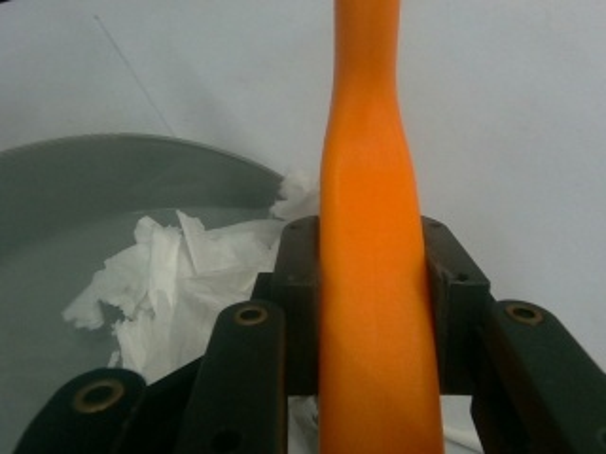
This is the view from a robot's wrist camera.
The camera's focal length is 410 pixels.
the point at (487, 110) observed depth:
0.21 meters.
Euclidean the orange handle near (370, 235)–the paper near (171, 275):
0.10 meters.
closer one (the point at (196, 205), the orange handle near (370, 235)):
The orange handle near (370, 235).
